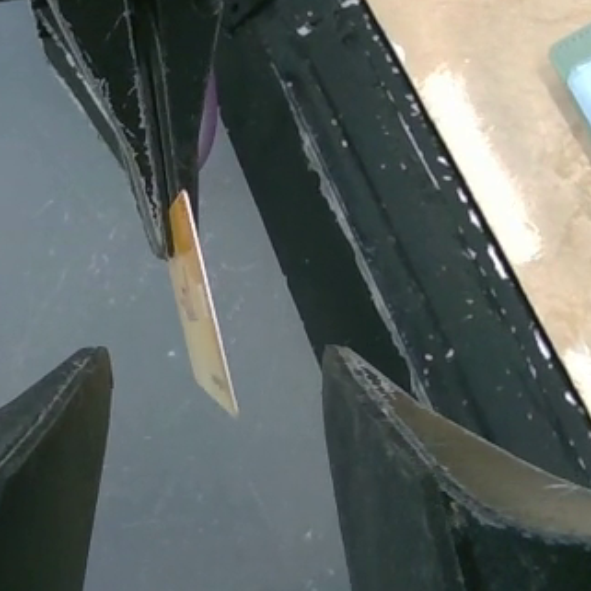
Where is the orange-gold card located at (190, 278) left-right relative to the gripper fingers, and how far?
Left: 0.6 cm.
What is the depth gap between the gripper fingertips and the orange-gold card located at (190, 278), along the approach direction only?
4.4 cm.
